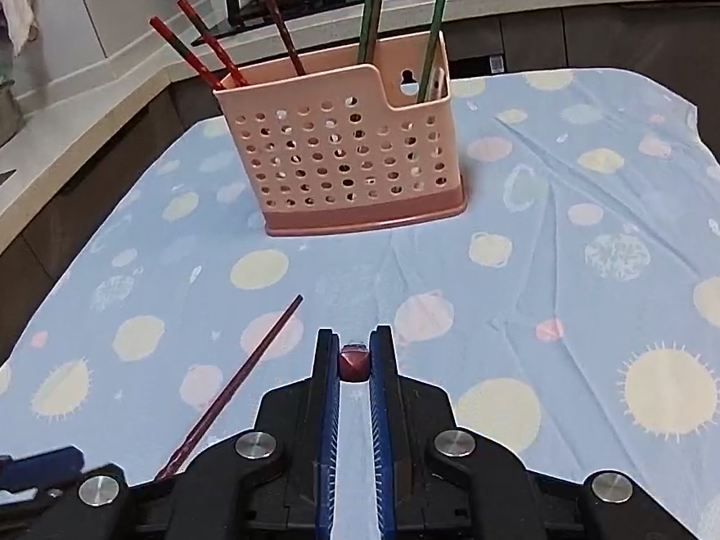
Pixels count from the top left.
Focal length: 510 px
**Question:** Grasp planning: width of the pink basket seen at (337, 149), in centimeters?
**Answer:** 17.8 cm

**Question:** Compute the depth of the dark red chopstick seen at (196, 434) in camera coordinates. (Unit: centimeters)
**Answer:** 30.0 cm

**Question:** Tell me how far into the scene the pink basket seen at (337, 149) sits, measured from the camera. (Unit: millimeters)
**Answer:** 399 mm

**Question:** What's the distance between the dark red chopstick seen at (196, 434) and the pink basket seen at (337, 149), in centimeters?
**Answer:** 23.7 cm

